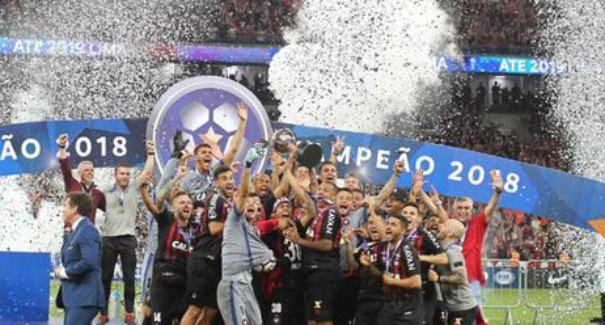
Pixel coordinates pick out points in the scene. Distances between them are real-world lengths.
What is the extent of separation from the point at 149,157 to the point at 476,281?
10.6 feet

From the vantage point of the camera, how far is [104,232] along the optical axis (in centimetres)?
1415

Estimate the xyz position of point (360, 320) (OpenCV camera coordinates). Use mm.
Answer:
(501, 1358, 12594)

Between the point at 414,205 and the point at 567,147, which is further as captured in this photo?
the point at 567,147

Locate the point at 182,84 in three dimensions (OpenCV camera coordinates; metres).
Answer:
(-1.25, -0.82, 15.29)

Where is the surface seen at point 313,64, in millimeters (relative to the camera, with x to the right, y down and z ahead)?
(290, -2553, 38357)

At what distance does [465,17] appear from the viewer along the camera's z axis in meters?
43.7

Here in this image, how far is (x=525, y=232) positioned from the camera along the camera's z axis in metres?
35.5

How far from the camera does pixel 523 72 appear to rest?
140 feet

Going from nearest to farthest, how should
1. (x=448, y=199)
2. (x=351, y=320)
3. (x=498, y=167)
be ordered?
(x=351, y=320)
(x=498, y=167)
(x=448, y=199)

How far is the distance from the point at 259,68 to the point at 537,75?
8.40 metres

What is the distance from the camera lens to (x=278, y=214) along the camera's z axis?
12.5 m

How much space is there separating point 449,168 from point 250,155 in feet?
15.6

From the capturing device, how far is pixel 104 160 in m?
15.6

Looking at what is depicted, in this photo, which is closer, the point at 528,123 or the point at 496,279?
the point at 496,279

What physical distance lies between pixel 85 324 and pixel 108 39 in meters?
30.1

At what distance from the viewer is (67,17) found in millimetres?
41631

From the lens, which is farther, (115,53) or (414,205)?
(115,53)

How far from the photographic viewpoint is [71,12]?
137 feet

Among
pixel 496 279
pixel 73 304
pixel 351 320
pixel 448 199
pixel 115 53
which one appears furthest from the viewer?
pixel 115 53

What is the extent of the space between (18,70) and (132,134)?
2665 centimetres

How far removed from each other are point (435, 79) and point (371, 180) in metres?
26.1

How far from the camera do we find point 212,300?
1252 cm
